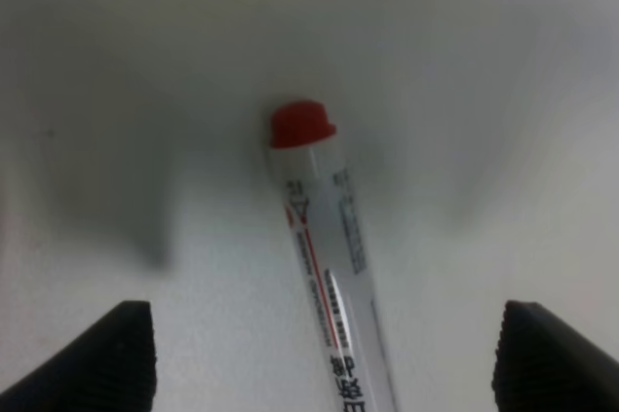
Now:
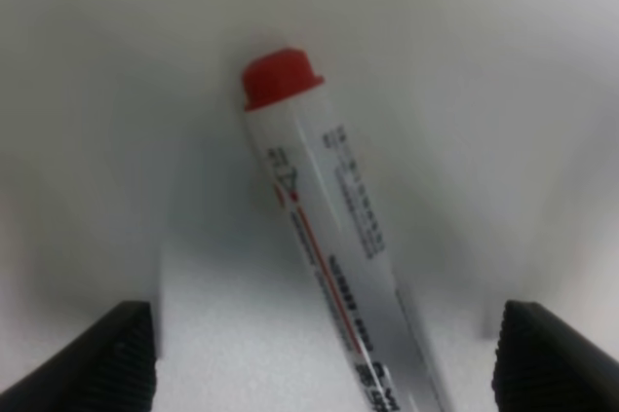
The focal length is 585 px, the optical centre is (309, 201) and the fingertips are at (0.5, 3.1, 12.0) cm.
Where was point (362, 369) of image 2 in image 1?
[336, 362]
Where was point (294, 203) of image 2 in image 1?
[303, 225]
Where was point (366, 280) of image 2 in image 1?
[350, 291]
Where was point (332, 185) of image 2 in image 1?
[335, 215]
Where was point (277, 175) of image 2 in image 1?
[291, 201]
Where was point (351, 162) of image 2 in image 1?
[350, 197]
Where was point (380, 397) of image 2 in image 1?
[348, 385]
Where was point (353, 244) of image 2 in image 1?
[345, 263]
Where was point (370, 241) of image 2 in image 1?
[358, 260]
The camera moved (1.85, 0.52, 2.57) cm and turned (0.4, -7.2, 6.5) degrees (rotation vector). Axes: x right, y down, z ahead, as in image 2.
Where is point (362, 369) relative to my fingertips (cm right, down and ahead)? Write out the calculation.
Match in image 1: (336, 362)
Lens distortion: small
With the camera's turn undone = (336, 362) rotated by (-0.4, 7.2, -6.5) degrees = (429, 361)
Disparity in x = 429 - 362 = 67 px
Pixels from centre = 429 - 309 = 120 px
Depth = (focal length * move right - pixels from centre * move ahead) / disparity = (585 * 1.85 - 120 * 2.57) / 67 = (1082.25 - 308.4) / 67 = 773.85 / 67 = 11.6 cm
Right of the camera = (x - centre x) * depth / focal length = (362 - 309) * 11.6 / 585 = 1.1 cm
Down from the camera = (y - centre y) * depth / focal length = (369 - 201) * 11.6 / 585 = 3.3 cm
Offset = (right, down, depth) - fingertips = (1.1, 3.3, 11.6) - (0.5, 3.1, 12.0) = (0.6, 0.2, -0.4) cm
Between the fingers? yes
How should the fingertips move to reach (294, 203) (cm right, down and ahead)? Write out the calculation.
Match in image 1: (303, 225)
Lens distortion: small
With the camera's turn undone = (303, 225) rotated by (-0.4, 7.2, -6.5) degrees = (380, 226)
Disparity in x = 380 - 294 = 86 px
Pixels from centre = 380 - 309 = 71 px
Depth = (focal length * move right - pixels from centre * move ahead) / disparity = (585 * 1.85 - 71 * 2.57) / 86 = (1082.25 - 182.47) / 86 = 899.78 / 86 = 10.5 cm
Right of the camera = (x - centre x) * depth / focal length = (294 - 309) * 10.5 / 585 = -0.3 cm
Down from the camera = (y - centre y) * depth / focal length = (203 - 201) * 10.5 / 585 = 0.0 cm
Offset = (right, down, depth) - fingertips = (-0.3, 0.0, 10.5) - (0.5, 3.1, 12.0) = (-0.8, -3.1, -1.5) cm
Between the fingers? no
